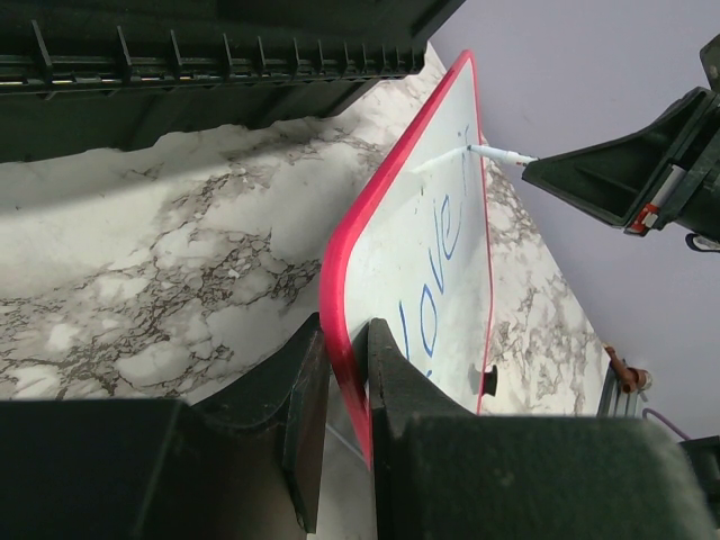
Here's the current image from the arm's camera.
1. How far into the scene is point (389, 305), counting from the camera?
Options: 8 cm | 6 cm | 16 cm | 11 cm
16 cm
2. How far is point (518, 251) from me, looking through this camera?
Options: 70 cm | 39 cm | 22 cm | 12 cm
70 cm
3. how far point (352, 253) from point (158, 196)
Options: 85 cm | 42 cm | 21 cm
21 cm
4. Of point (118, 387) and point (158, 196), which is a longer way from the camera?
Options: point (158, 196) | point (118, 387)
point (158, 196)
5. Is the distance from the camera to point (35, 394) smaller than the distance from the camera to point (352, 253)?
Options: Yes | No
No
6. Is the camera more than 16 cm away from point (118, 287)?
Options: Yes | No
Yes
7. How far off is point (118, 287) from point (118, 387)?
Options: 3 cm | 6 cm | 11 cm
6 cm
